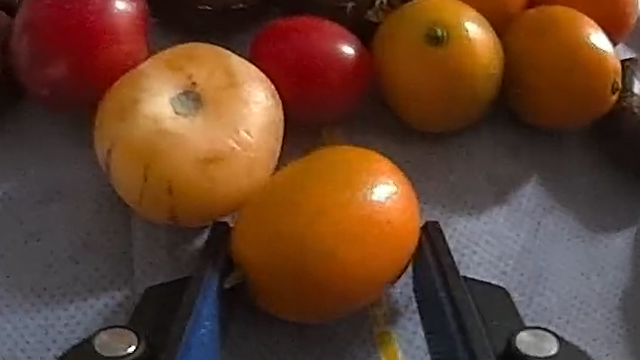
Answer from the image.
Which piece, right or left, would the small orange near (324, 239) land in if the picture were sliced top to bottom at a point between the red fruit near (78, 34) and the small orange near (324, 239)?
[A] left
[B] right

B

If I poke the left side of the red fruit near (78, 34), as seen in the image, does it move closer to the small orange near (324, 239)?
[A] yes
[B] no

A

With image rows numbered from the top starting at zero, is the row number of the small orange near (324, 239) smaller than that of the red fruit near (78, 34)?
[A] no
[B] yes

A

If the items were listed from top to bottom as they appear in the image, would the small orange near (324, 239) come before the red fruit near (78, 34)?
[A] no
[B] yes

A

